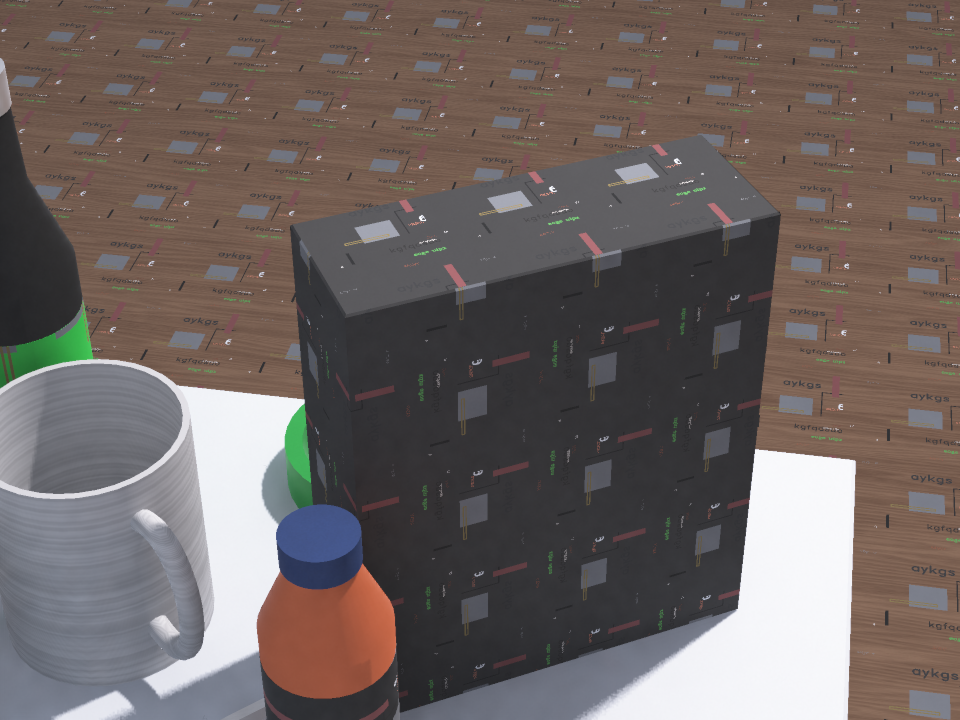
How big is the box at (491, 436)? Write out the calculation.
Real size ≈ 18.6 cm
Endpoints: (311, 476), (762, 377)
Size in the image = √((762 − 311)² + (476 − 377)²) = 462 px
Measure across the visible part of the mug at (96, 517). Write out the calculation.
Real size ≈ 13.8 cm
Endpoints: (76, 361), (118, 683)
Size in the image = √((118 − 76)² + (683 − 361)²) = 325 px
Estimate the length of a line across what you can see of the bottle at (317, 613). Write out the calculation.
Real size ≈ 4.9 cm
Endpoints: (257, 617), (393, 610)
Size in the image = √((393 − 257)² + (617 − 610)²) = 136 px
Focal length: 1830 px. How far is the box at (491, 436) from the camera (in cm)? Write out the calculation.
Depth = focal length × real size ÷ size in the image = 1830 × 18.6 ÷ 462 = 73.7 cm
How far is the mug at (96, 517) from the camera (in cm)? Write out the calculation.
Depth = focal length × real size ÷ size in the image = 1830 × 13.8 ÷ 325 = 77.7 cm
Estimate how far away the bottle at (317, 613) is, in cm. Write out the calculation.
Depth = focal length × real size ÷ size in the image = 1830 × 4.9 ÷ 136 = 65.9 cm
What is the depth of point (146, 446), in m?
0.81
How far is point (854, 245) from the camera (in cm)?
255.7
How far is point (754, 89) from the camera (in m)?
2.92
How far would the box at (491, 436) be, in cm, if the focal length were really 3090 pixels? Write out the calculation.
Depth = focal length × real size ÷ size in the image = 3090 × 18.6 ÷ 462 = 124.4 cm
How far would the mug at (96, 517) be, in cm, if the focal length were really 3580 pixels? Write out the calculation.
Depth = focal length × real size ÷ size in the image = 3580 × 13.8 ÷ 325 = 152.0 cm
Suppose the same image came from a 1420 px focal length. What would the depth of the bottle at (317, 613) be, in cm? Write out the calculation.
Depth = focal length × real size ÷ size in the image = 1420 × 4.9 ÷ 136 = 51.2 cm
